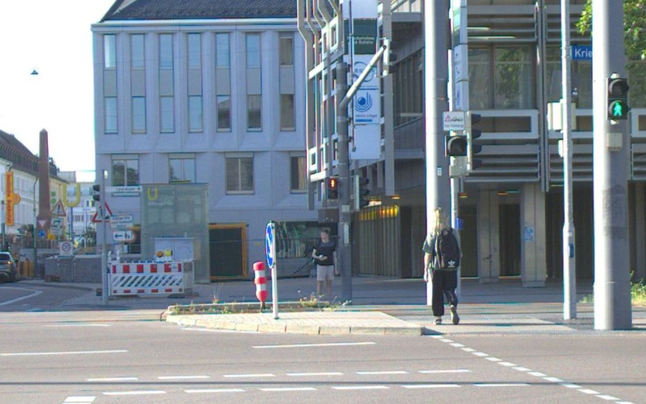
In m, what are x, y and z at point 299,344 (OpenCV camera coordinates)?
(-0.29, 1.69, 27.10)

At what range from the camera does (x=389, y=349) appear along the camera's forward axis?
2637 cm

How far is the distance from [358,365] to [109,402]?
190 inches

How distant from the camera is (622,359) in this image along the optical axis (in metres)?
24.6

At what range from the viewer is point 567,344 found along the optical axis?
1053 inches

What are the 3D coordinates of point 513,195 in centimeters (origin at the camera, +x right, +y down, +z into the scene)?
(626, -23, 7465)

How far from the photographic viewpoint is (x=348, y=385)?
835 inches

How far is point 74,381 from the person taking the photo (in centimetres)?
2212

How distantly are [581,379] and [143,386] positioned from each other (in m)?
4.25

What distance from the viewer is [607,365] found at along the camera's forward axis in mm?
23638

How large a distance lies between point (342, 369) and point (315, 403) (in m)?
3.99

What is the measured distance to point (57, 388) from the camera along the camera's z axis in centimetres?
2126

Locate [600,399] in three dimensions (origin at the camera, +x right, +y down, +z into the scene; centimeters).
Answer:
(241, 170, 1966)

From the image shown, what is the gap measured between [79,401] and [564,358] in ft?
22.6

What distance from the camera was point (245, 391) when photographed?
20.5 m

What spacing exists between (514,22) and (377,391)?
4700 cm

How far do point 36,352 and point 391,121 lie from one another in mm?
41339

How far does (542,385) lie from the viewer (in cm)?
2151

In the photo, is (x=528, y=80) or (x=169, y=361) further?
(x=528, y=80)
